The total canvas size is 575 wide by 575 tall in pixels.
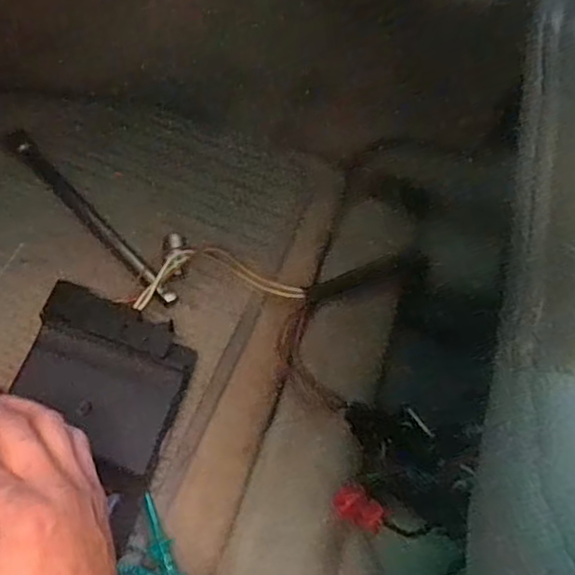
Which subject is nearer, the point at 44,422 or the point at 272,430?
the point at 44,422

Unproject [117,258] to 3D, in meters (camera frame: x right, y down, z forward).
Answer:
(-0.157, -0.027, 0.566)

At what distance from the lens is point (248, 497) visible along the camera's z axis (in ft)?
1.646

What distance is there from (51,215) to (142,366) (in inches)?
7.47

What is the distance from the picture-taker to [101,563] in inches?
12.82

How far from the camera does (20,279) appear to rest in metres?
0.547

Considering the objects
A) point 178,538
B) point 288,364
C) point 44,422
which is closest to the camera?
point 44,422

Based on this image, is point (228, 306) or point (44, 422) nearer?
point (44, 422)

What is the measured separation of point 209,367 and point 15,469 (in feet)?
0.760

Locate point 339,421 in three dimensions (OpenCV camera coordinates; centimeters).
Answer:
(3.8, 10.4, 51.9)

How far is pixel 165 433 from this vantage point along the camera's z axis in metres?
0.487

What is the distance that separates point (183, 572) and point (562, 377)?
1.240 ft

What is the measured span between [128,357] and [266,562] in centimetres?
17.9

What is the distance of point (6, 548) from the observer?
0.285m

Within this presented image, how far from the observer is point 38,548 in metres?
0.291

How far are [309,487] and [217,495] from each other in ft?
0.232

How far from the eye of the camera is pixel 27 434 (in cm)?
32.9

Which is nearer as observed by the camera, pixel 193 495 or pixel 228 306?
pixel 193 495

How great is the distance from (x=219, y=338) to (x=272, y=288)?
64mm

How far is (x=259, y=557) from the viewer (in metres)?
0.484

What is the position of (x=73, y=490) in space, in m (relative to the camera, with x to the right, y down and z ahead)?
(-0.109, 0.103, 0.320)

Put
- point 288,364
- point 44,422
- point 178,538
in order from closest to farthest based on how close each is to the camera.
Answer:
1. point 44,422
2. point 178,538
3. point 288,364

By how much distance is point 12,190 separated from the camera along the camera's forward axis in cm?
57.9
